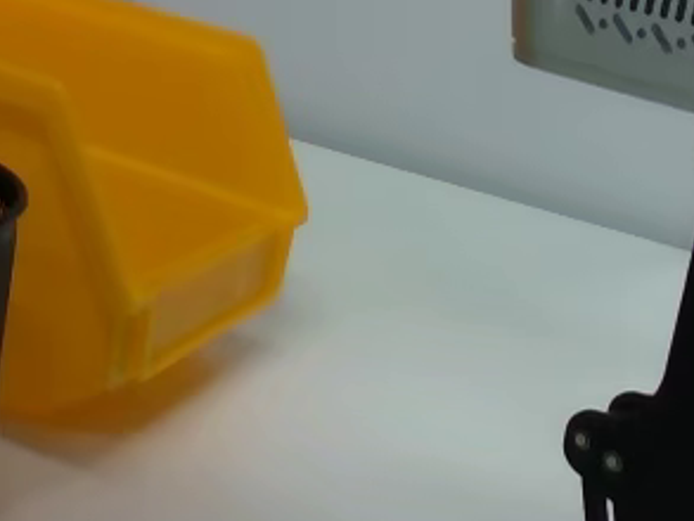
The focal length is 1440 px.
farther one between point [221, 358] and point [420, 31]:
point [420, 31]
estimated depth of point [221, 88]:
55.5 centimeters
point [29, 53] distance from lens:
58.0 centimeters
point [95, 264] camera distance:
44.3 centimeters
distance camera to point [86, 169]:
43.7 centimeters
